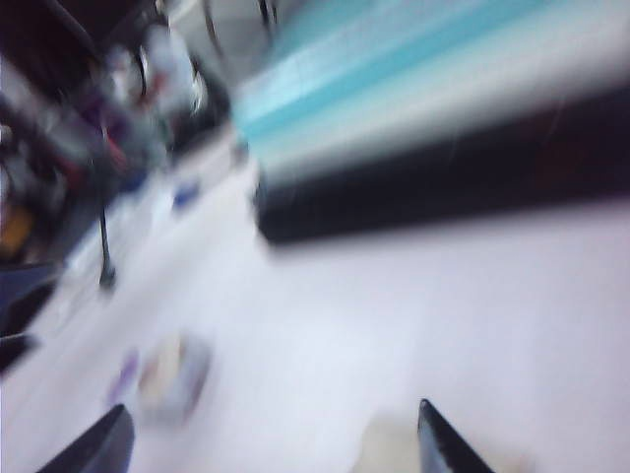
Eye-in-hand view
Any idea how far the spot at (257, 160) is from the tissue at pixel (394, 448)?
It's about 22.4 cm.

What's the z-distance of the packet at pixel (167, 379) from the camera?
Roughly 32.0 cm from the viewpoint.

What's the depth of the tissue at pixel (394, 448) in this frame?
20.6 cm or so.

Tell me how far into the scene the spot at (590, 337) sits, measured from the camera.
The depth is 18.4 cm.

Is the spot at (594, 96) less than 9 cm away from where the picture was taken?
Nope

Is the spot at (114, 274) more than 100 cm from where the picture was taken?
Nope

